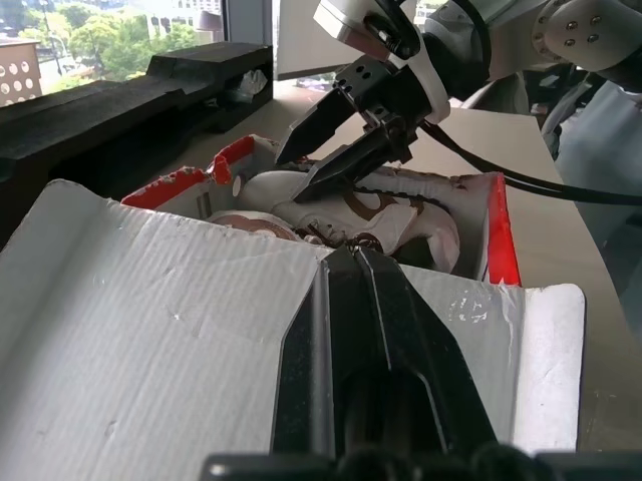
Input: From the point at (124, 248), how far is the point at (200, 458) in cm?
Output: 9.0
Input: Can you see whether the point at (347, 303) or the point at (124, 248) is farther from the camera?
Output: point at (124, 248)
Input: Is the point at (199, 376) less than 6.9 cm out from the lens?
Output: No
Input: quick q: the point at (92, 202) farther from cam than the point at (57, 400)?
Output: Yes
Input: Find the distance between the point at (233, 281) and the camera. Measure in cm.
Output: 14.5
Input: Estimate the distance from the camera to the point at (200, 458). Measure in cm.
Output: 11.8
